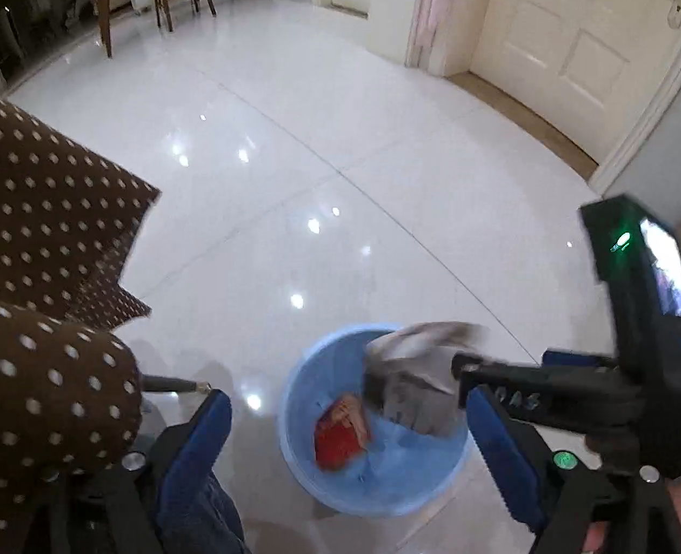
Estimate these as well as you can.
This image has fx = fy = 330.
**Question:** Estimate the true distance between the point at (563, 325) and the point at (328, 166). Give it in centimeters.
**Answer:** Best guess: 79.5 centimeters.

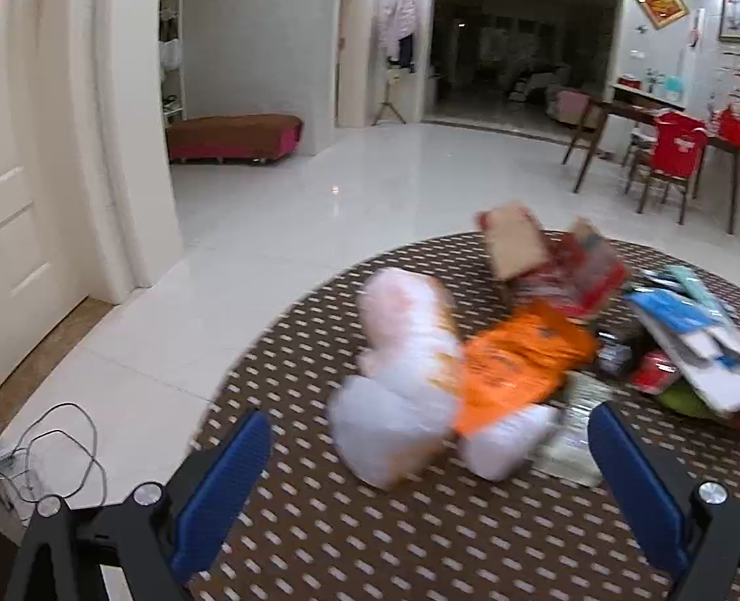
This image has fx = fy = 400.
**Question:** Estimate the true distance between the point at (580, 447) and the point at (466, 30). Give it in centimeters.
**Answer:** Best guess: 550.2 centimeters.

